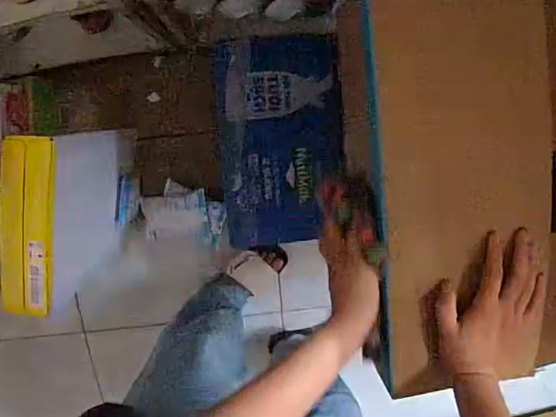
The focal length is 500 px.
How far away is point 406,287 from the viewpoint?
42.8 cm

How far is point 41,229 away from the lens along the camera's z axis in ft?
2.027

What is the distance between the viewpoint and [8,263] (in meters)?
0.615

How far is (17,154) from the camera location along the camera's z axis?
59.4cm

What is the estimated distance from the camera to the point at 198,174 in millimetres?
967

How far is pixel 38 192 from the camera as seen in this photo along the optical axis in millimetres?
607

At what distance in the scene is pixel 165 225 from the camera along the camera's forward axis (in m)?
1.019

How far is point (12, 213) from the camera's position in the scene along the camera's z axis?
60.4 cm
